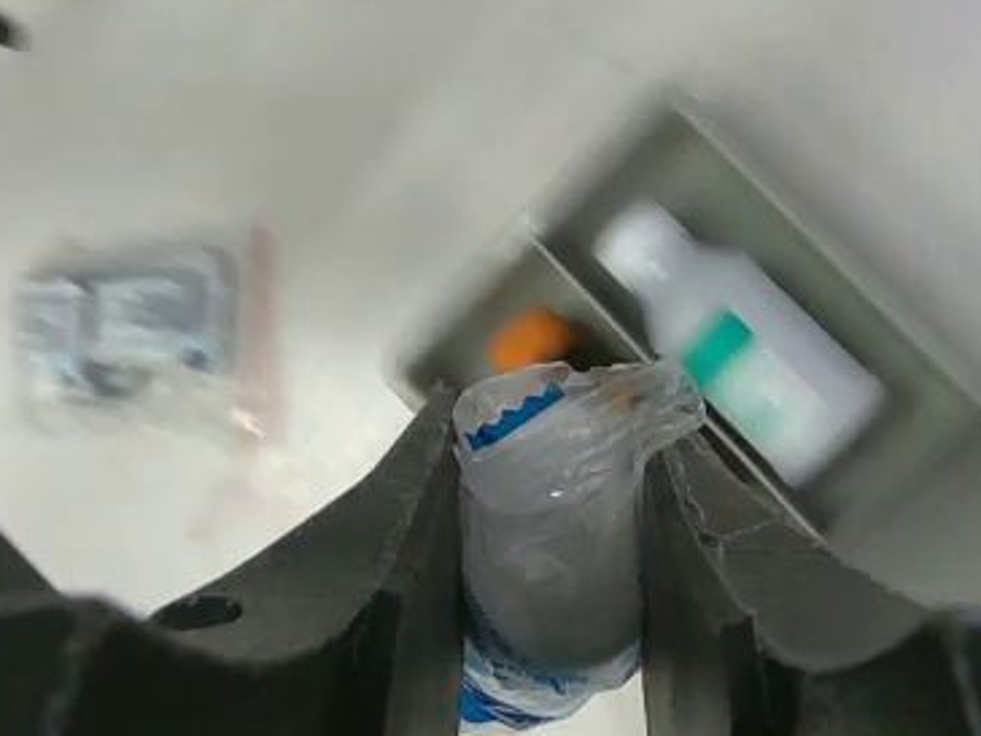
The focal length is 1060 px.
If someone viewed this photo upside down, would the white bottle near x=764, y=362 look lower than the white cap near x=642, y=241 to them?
no

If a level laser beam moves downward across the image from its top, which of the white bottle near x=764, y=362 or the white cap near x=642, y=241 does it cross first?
the white cap

